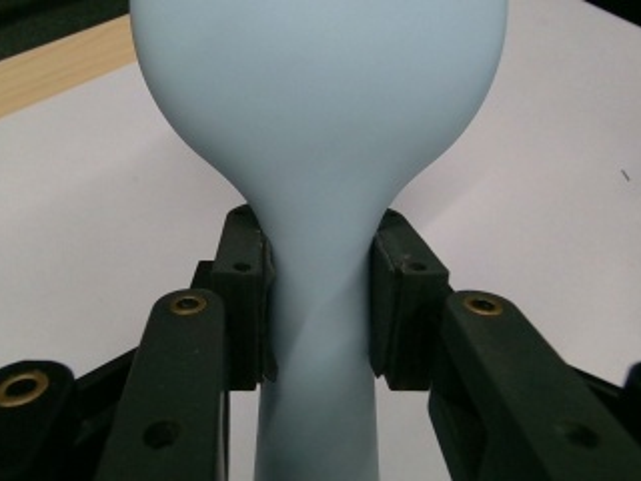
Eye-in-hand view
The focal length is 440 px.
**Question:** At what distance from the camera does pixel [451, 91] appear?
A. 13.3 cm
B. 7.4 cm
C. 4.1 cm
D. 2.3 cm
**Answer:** B

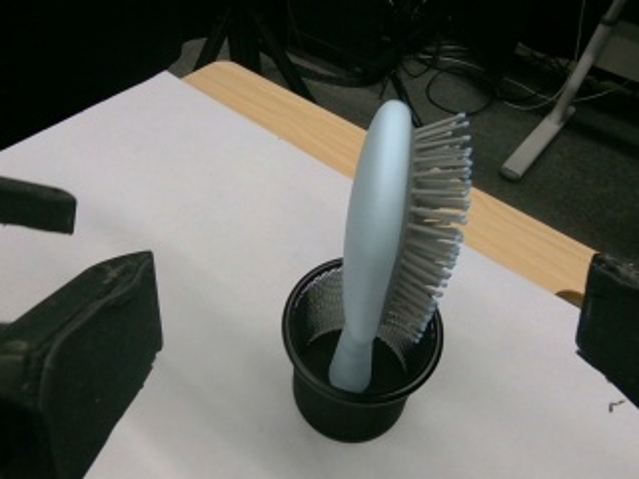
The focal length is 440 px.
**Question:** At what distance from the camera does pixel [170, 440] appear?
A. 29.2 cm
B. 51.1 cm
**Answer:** A

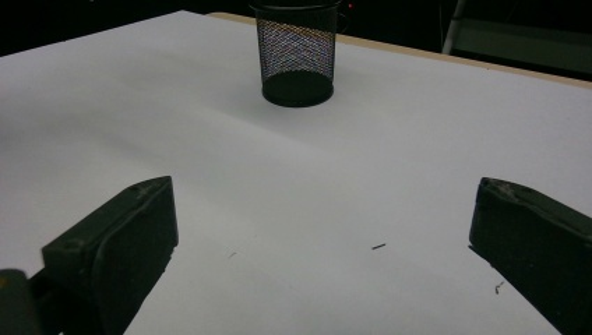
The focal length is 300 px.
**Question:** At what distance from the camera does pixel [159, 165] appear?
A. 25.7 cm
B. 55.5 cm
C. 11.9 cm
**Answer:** A

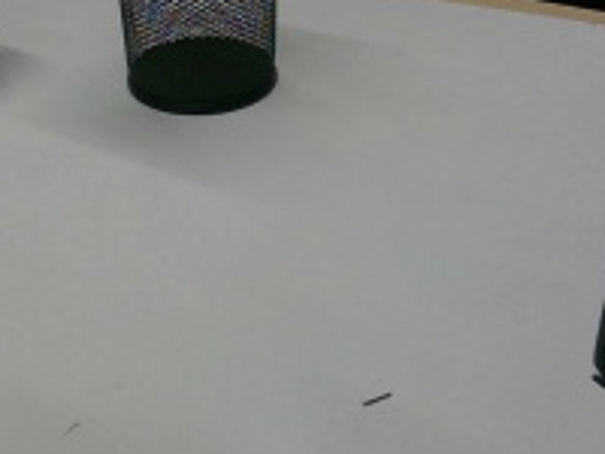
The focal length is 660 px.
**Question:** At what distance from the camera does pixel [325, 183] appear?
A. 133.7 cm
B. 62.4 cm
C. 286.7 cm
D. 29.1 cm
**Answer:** D

